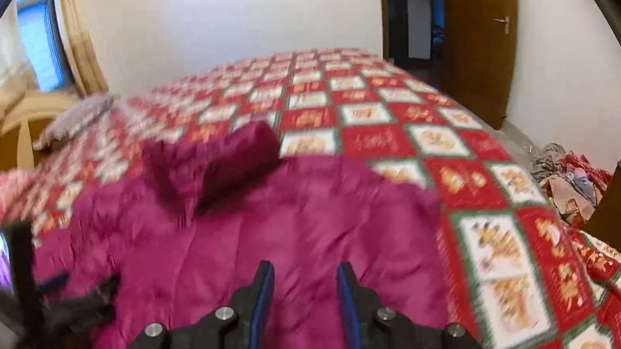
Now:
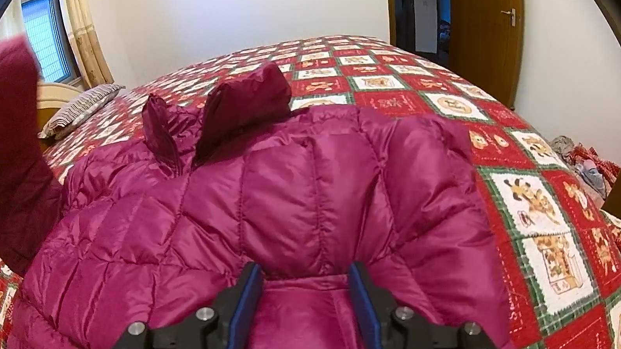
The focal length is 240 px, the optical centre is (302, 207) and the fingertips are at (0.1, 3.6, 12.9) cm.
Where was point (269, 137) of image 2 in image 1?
[262, 189]
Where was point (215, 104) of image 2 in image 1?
[214, 170]
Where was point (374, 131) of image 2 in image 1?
[355, 189]
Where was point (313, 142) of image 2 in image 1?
[299, 200]
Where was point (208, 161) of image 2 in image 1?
[208, 211]
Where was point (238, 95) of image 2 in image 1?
[233, 160]
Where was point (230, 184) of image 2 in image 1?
[229, 236]
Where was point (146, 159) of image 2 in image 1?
[150, 200]
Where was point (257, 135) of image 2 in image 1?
[251, 186]
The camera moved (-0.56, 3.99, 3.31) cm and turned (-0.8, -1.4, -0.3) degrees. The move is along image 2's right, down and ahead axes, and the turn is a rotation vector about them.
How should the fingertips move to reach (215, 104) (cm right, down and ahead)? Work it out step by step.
Match in image 1: (214, 170)
Lens distortion: too large to triangulate
Estimated depth ≈ 14.4 cm
Right of the camera ≈ -5.9 cm
Down from the camera ≈ -7.0 cm
From the fingertips = (right, down, depth) − fingertips = (-5.9, -7.0, 14.4) − (0.1, 3.6, 12.9) = (-6.0, -10.6, 1.5) cm
Is that point where the fingertips would close? no
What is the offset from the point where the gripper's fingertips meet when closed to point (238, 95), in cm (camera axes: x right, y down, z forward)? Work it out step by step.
Match in image 1: (233, 160)
Lens distortion: too large to triangulate
Estimated depth ≈ 15.3 cm
Right of the camera ≈ -4.6 cm
Down from the camera ≈ -7.9 cm
From the fingertips = (right, down, depth) − fingertips = (-4.6, -7.9, 15.3) − (0.1, 3.6, 12.9) = (-4.7, -11.5, 2.4) cm
Is that point where the fingertips would close? no
